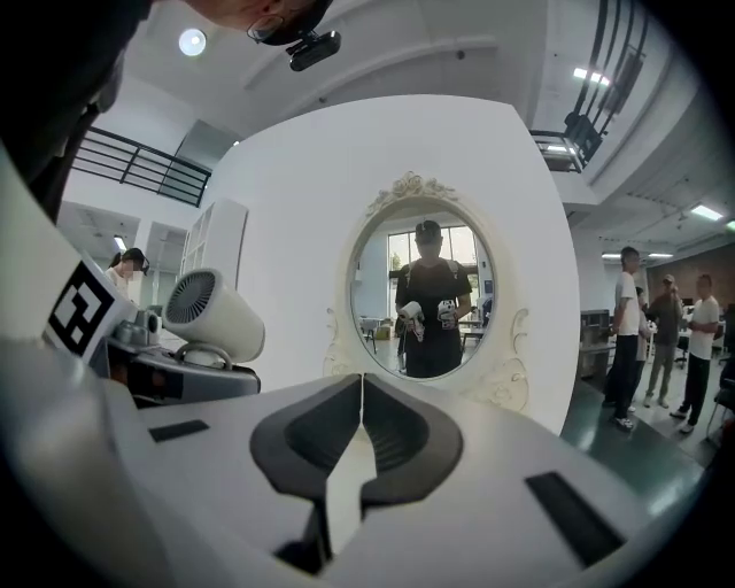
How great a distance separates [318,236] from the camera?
2.274 feet

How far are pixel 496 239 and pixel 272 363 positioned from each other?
1041 mm

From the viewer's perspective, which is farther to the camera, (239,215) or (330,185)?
(239,215)

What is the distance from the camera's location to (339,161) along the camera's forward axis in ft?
2.271

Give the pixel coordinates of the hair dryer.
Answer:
[213, 316]

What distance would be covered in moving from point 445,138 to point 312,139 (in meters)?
0.796

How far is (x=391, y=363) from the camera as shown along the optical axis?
0.535m

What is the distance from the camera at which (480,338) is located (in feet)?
1.375

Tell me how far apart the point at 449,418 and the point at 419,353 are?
1.597ft

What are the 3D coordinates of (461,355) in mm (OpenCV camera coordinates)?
(269, 184, 442)

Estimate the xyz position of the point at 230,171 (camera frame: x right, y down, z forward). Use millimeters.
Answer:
(-1814, -1588, 1679)

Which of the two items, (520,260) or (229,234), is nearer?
(520,260)

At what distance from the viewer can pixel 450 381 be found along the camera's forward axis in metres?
0.418

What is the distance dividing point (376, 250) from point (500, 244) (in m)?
0.384

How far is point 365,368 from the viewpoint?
0.528 meters

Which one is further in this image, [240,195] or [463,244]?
[240,195]

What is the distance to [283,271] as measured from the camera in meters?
0.790

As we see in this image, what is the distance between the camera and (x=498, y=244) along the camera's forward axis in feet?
1.270
